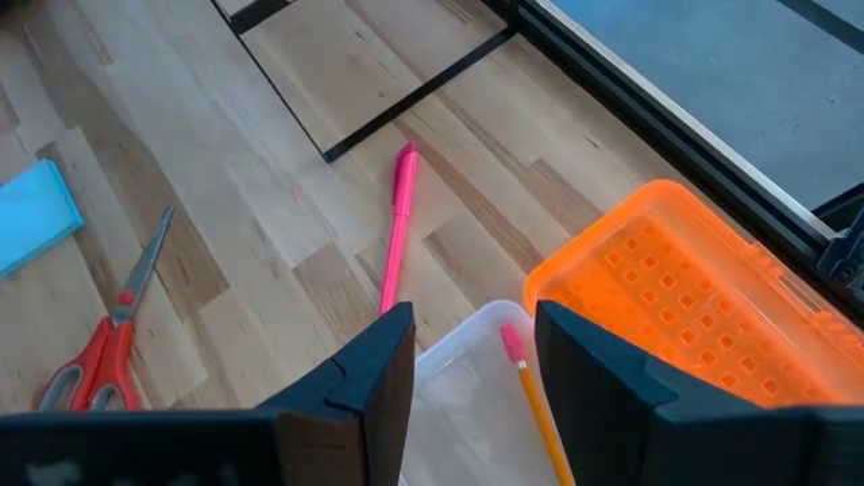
What is the Euclidean distance from the gripper fingertips to the orange lid? [cm] Answer in JSON.
Answer:
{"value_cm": 24.1}
Find: distance between gripper tips and the red-handled scissors. [cm] Answer in JSON.
Answer:
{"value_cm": 33.7}
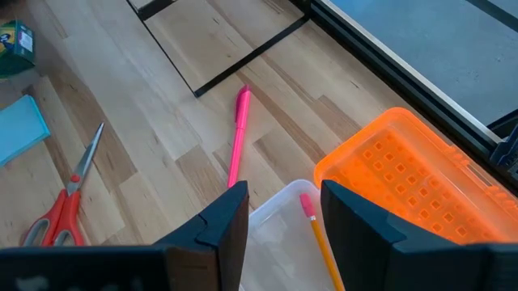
What is the Euclidean distance from the gripper fingertips to the pink-red marker located at [244, 95]? [cm] Answer in JSON.
Answer:
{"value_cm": 25.5}
Find: distance between gripper tips and the orange lid. [cm] Answer in JSON.
Answer:
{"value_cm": 24.1}
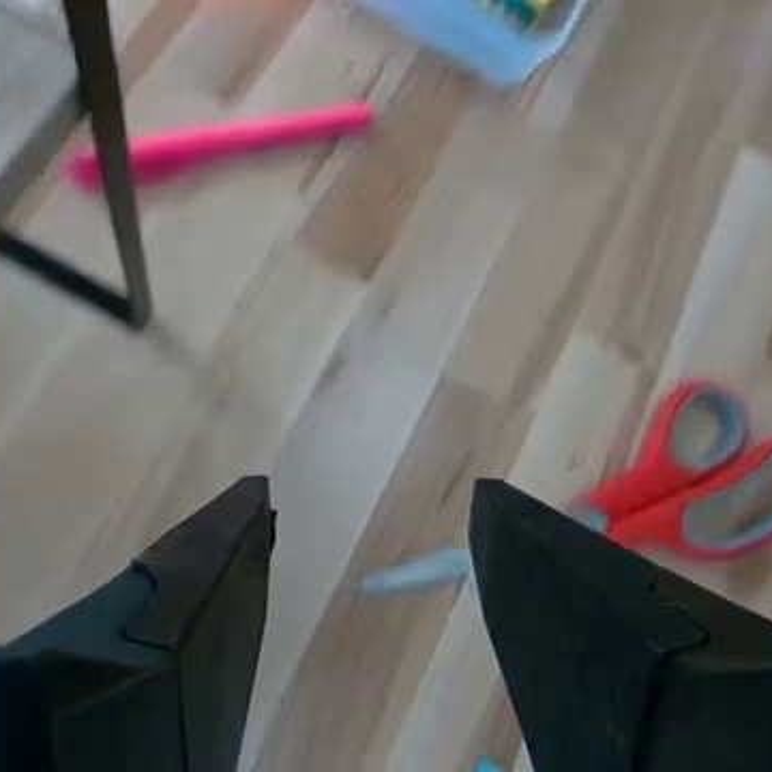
What is the Euclidean distance from the gripper fingertips to the pink-red marker? [cm] Answer in JSON.
Answer:
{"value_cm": 23.6}
Find: distance between gripper tips and the red-handled scissors. [cm] Answer in JSON.
Answer:
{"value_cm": 23.3}
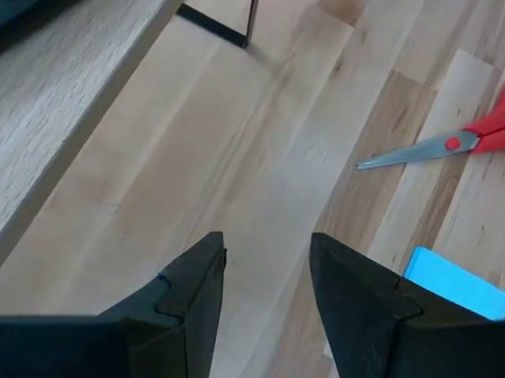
What is the Euclidean distance from the gripper fingertips to the scissors? [cm] Answer in JSON.
Answer:
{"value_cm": 26.7}
